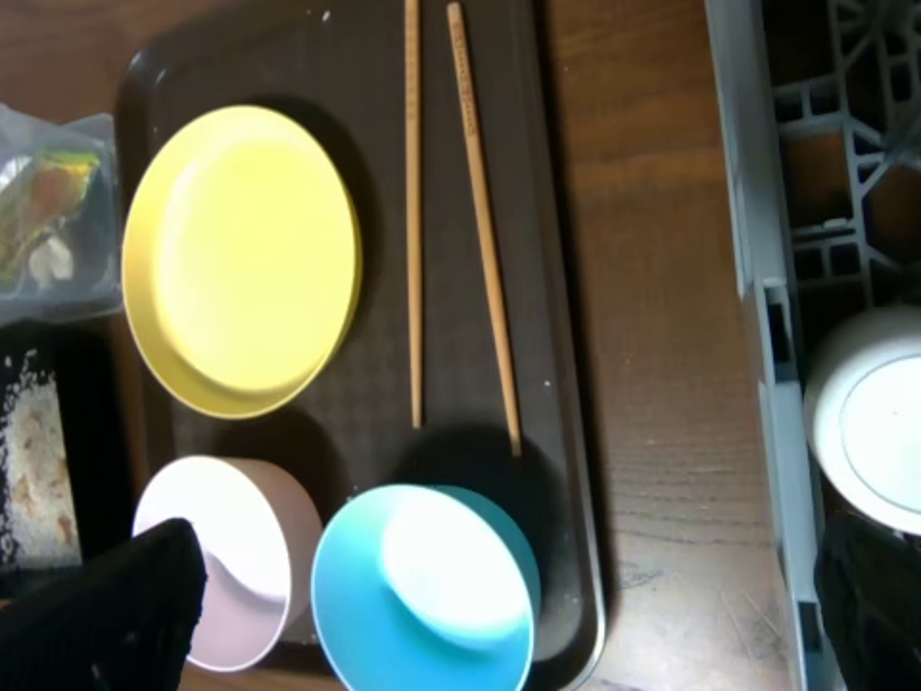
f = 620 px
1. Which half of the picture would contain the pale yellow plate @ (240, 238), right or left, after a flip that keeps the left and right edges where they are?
left
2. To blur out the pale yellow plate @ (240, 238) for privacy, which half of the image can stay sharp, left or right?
right
